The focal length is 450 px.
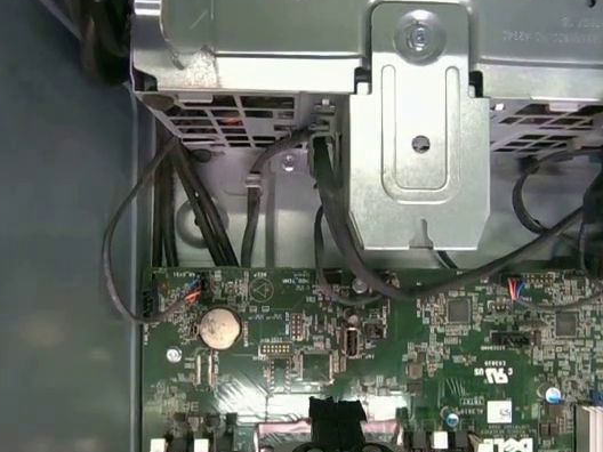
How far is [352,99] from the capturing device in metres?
0.15

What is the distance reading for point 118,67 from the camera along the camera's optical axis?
0.559 ft

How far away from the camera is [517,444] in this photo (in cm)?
23.1

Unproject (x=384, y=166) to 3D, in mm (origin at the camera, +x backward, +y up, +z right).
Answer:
(-153, 20, 28)

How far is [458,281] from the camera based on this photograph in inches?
8.91

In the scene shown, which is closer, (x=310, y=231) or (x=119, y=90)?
(x=119, y=90)

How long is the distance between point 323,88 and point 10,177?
101 mm

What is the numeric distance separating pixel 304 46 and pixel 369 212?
6.1cm

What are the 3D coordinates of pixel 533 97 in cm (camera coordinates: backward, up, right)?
(-16.0, 4.6, 8.3)

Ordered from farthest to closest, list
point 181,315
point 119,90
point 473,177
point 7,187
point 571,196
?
point 571,196, point 181,315, point 119,90, point 473,177, point 7,187

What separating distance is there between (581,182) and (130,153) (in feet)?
0.81

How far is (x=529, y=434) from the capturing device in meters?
0.23

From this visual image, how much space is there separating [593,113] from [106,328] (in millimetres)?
218

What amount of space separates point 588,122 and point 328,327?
5.91 inches

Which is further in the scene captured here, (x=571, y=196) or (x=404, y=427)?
(x=571, y=196)

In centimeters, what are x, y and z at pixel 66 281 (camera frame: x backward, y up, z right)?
(-16.2, -2.0, -8.4)

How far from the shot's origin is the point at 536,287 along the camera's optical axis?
0.775ft

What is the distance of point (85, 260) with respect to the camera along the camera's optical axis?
176mm

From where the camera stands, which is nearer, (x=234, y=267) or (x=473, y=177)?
(x=473, y=177)

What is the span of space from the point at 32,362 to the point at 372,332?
0.499ft

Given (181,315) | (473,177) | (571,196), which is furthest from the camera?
(571,196)

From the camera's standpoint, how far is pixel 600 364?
234mm

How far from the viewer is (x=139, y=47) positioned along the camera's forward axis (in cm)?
15.4
